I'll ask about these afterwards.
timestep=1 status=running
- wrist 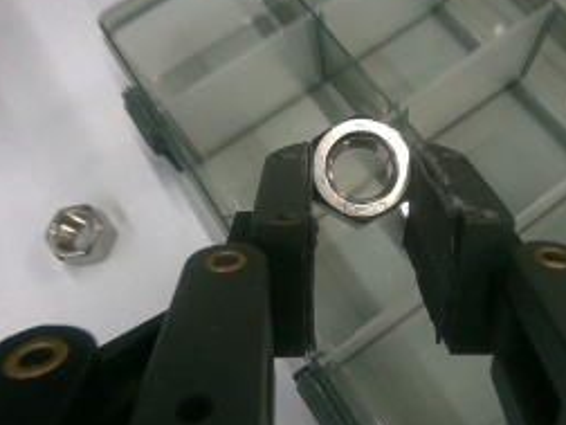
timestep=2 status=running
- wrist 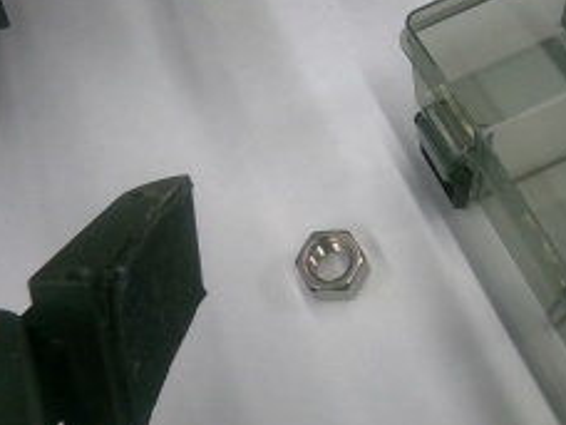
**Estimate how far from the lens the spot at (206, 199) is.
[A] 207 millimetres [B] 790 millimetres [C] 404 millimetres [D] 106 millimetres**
A

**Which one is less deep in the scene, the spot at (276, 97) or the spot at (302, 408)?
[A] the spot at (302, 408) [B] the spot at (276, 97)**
A

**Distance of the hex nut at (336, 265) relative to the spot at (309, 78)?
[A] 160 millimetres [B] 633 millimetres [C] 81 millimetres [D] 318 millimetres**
C

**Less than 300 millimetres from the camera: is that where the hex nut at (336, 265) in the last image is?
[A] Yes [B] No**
A

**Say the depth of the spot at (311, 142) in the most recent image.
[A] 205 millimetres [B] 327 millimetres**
A

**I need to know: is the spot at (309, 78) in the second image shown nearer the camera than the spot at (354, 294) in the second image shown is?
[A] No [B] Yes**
A

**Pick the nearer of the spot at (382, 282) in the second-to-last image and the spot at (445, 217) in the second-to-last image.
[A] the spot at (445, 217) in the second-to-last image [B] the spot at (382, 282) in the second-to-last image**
A

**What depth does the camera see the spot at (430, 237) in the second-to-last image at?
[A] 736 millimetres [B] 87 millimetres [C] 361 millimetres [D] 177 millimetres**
B

